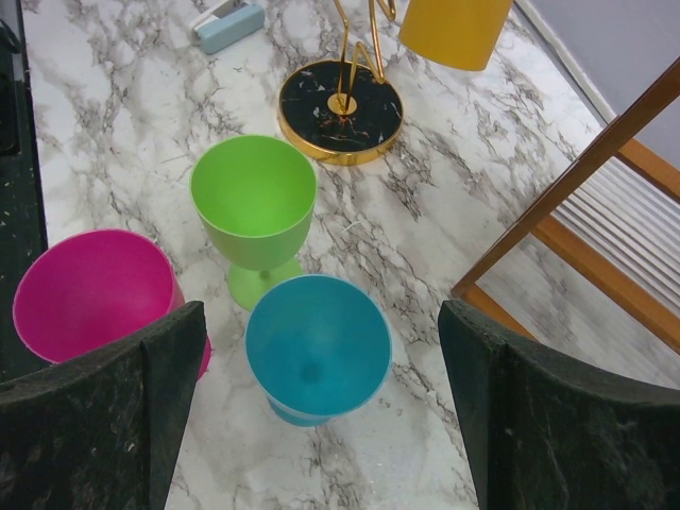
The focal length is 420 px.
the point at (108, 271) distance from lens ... 274 mm.
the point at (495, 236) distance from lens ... 484 mm.
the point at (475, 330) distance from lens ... 112 mm.
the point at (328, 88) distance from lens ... 521 mm.
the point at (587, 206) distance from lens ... 430 mm.
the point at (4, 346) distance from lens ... 360 mm.
